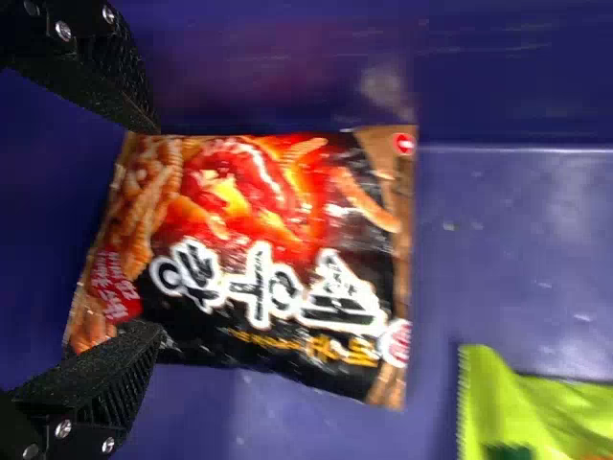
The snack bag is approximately 5.5in in width.
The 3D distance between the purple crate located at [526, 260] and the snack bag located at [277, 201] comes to 6.1in.
